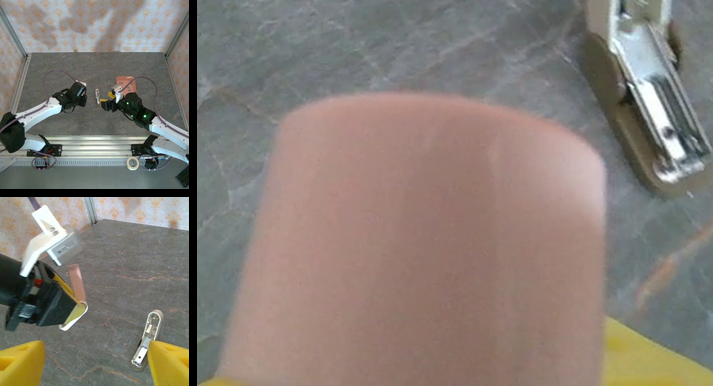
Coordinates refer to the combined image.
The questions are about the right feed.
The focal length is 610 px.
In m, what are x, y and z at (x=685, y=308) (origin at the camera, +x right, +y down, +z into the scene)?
(0.081, 0.040, 0.218)

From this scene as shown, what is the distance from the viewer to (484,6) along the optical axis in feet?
0.724

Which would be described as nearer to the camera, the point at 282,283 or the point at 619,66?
the point at 282,283

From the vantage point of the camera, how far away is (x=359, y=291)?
0.052 metres

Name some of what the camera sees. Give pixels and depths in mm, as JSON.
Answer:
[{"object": "stapler", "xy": [644, 51], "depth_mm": 203}]

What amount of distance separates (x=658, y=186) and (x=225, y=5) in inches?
6.62

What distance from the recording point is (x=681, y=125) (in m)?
0.205

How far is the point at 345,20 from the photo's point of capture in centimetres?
21.6

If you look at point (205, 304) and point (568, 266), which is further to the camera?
point (205, 304)

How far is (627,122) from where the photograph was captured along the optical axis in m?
0.213

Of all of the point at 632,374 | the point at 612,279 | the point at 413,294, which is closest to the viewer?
the point at 413,294

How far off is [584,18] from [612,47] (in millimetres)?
32

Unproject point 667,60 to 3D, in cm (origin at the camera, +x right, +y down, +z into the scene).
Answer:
(7.2, -4.5, 20.1)

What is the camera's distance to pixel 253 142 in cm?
21.1

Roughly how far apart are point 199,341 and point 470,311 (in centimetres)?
18.0

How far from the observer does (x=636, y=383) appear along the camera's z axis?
73mm

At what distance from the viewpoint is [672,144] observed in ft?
0.677

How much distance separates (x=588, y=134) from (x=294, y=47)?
111mm
